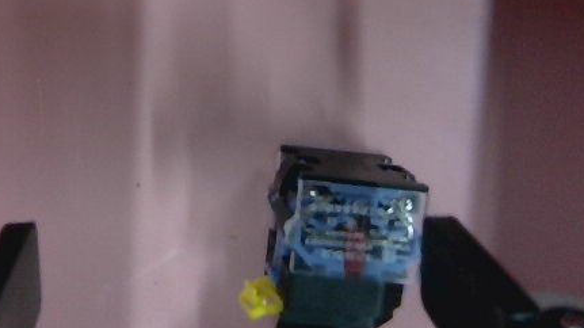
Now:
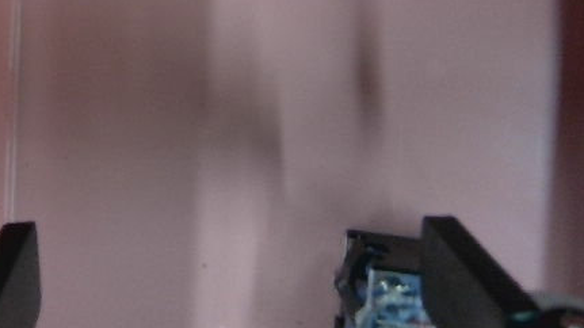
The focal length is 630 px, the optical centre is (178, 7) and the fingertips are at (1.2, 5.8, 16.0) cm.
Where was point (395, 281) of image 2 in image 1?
[323, 190]
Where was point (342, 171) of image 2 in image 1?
[276, 88]
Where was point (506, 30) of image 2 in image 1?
out of view
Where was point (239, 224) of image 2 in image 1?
[172, 143]
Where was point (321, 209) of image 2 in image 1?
[255, 125]
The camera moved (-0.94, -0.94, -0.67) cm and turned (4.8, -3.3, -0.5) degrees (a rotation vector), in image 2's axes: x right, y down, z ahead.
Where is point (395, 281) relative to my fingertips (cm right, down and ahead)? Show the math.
In image 1: (323, 190)
Lens distortion: small
Corrected for the turn = (323, 190) rotated by (-4.8, 3.3, 0.5) degrees = (365, 254)
Parallax in x = 365 - 395 = -30 px
Pixels from centre = 365 - 178 = 187 px
Depth = (focal length * move right - pixels from centre * move ahead) / parallax = (630 * (-0.94) - 187 * (-0.67)) / (-30) = (-592.2 - (-125.29)) / (-30) = -466.91 / (-30) = 15.6 cm
Right of the camera = (x - centre x) * depth / focal length = (395 - 178) * 15.6 / 630 = 5.4 cm
Down from the camera = (y - centre y) * depth / focal length = (281 - 7) * 15.6 / 630 = 6.8 cm
Offset = (right, down, depth) - fingertips = (5.4, 6.8, 15.6) - (1.2, 5.8, 16.0) = (4.2, 1.0, -0.4) cm
Would the fingertips close on that exact spot? maybe
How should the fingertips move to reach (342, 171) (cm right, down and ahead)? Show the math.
In image 1: (276, 88)
Lens distortion: small
Corrected for the turn = (276, 88) rotated by (-4.8, 3.3, 0.5) degrees = (314, 145)
Parallax in x = 314 - 342 = -28 px
Pixels from centre = 314 - 178 = 136 px
Depth = (focal length * move right - pixels from centre * move ahead) / parallax = (630 * (-0.94) - 136 * (-0.67)) / (-28) = (-592.2 - (-91.12)) / (-28) = -501.08 / (-28) = 17.9 cm
Right of the camera = (x - centre x) * depth / focal length = (342 - 178) * 17.9 / 630 = 4.7 cm
Down from the camera = (y - centre y) * depth / focal length = (171 - 7) * 17.9 / 630 = 4.7 cm
Offset = (right, down, depth) - fingertips = (4.7, 4.7, 17.9) - (1.2, 5.8, 16.0) = (3.5, -1.1, 1.9) cm
Would the fingertips close on that exact spot? no
